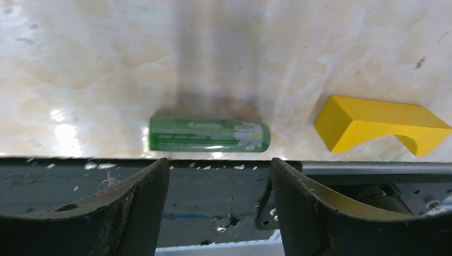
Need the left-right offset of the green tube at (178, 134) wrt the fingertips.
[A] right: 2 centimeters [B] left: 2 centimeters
B

